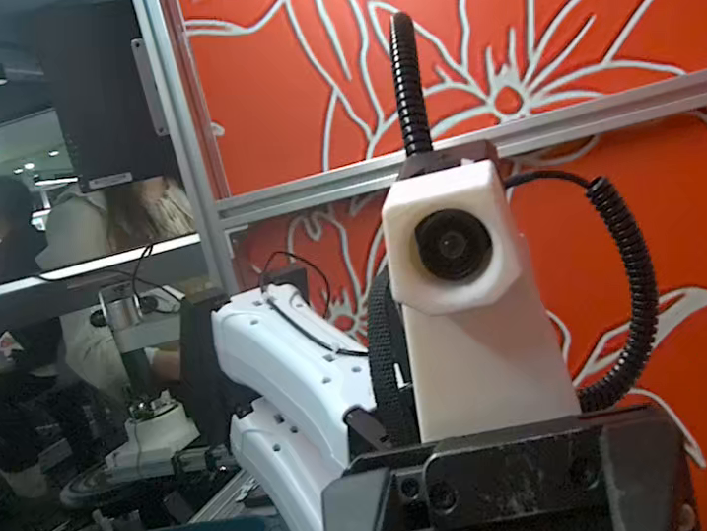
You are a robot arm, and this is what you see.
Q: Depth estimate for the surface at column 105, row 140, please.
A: 89.8 centimetres
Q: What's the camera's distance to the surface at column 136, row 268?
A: 90.3 centimetres
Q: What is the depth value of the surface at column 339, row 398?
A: 40.4 centimetres
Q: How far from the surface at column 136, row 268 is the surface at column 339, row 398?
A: 56.8 centimetres
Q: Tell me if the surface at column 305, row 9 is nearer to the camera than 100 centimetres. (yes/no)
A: yes
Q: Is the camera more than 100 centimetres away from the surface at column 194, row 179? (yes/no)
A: no
